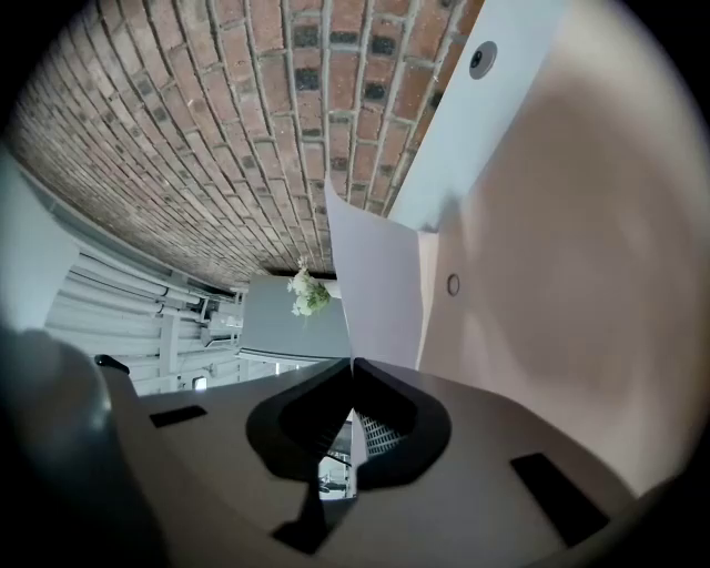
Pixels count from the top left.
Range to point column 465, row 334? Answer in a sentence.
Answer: I'd say 16.1 cm.
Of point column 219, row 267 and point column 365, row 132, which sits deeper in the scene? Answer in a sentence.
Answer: The more distant is point column 219, row 267.
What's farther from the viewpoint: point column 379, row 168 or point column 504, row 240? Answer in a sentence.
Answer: It's point column 379, row 168.
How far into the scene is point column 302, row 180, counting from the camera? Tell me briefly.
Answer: Looks like 40.8 cm.
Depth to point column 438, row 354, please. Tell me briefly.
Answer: About 20.5 cm from the camera.
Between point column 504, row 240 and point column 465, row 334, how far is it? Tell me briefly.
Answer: About 10.5 cm, straight-line.
